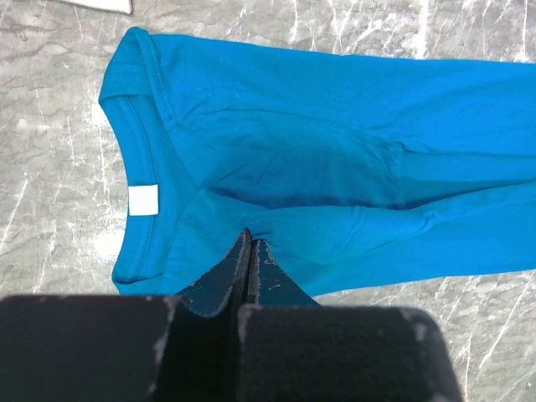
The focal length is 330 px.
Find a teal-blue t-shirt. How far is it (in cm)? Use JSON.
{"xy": [378, 171], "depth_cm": 31.1}
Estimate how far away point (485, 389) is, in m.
0.396
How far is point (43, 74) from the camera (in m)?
0.252
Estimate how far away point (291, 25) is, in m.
0.278
